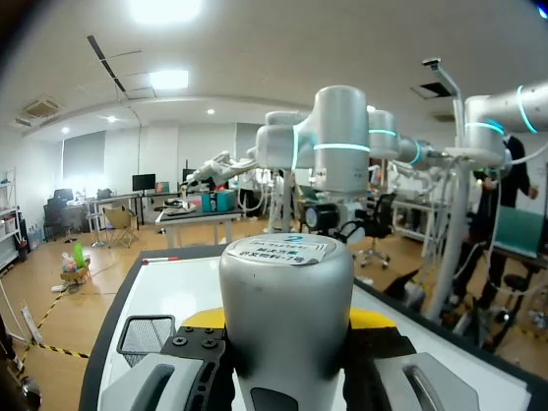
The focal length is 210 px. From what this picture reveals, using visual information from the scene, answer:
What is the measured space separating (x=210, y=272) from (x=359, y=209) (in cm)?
46.8

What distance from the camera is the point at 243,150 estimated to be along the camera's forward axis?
17.217ft

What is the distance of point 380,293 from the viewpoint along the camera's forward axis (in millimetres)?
448

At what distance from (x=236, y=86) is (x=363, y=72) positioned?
6.906 feet

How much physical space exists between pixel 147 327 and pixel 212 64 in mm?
3112

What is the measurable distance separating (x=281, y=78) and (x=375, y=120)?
9.476 feet

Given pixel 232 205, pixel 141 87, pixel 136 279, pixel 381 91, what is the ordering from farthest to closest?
pixel 381 91 > pixel 141 87 > pixel 232 205 > pixel 136 279

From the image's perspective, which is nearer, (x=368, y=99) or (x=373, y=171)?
(x=368, y=99)

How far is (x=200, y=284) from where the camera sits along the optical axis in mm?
511

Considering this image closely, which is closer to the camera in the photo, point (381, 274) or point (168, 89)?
point (381, 274)

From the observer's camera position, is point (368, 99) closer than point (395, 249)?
No

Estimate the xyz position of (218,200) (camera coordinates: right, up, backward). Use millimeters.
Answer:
(-452, 47, -1669)

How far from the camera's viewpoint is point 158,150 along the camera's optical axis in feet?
14.60

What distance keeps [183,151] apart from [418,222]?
5.41m

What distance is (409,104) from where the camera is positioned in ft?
10.04

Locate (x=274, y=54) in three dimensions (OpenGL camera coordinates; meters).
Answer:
(-0.037, 1.972, -2.195)

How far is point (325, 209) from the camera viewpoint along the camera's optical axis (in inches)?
13.19

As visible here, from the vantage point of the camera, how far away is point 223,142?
5148mm

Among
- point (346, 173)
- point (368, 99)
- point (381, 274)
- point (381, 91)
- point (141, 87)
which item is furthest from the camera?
point (368, 99)

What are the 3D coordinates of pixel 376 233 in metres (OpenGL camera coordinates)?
(1.216, -0.325, -2.258)

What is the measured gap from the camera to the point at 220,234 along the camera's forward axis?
3.65 meters

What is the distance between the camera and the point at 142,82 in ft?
7.72

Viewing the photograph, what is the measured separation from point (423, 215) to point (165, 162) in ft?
18.57
